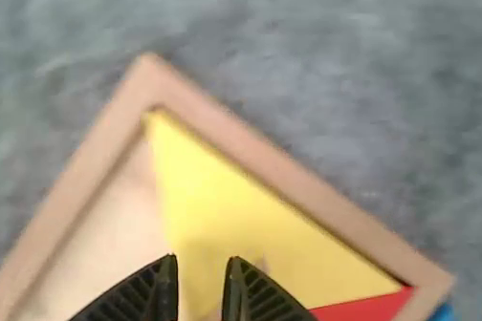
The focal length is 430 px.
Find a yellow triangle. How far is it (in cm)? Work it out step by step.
Position in the image: (222, 216)
Edges: (190, 315), (277, 196)
Size in pixels = √((277 - 190)² + (315 - 196)²) = 147 px
Actual size ≈ 4.8 cm
Depth = focal length · actual size / size in pixels = 430 · 4.8 / 147 = 14.0 cm
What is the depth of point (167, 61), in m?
0.135
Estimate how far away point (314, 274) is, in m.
0.140
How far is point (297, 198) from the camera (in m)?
0.136
